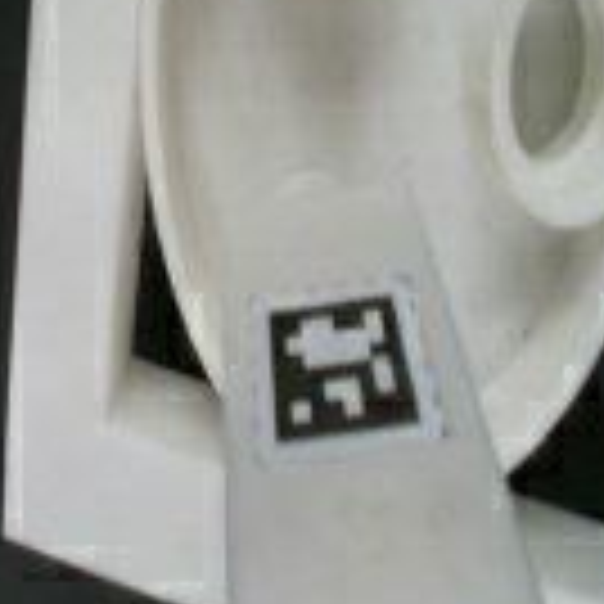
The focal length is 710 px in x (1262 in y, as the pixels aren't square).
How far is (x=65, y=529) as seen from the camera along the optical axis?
15.3cm

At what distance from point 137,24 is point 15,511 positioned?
6.6 cm

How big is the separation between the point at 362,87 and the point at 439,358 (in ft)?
0.213

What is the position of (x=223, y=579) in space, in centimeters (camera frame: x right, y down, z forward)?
(-1.7, 3.5, 15.5)

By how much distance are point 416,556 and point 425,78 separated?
91 millimetres

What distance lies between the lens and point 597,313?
15.1 cm

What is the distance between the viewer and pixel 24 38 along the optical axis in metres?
0.167

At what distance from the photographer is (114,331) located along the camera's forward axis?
15.1 centimetres

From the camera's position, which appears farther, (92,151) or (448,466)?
(92,151)

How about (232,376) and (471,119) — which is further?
(471,119)

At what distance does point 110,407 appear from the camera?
0.501 feet

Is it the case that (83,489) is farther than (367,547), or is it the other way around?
(83,489)

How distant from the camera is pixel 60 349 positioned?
0.147 metres

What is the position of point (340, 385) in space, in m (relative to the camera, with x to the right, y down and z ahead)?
(0.006, 0.007, 0.105)

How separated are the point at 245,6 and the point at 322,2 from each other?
0.017m

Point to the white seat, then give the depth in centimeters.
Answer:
(367, 141), 16.5 centimeters

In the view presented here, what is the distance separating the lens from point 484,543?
3.41 inches

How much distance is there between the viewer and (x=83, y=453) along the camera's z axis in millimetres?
151
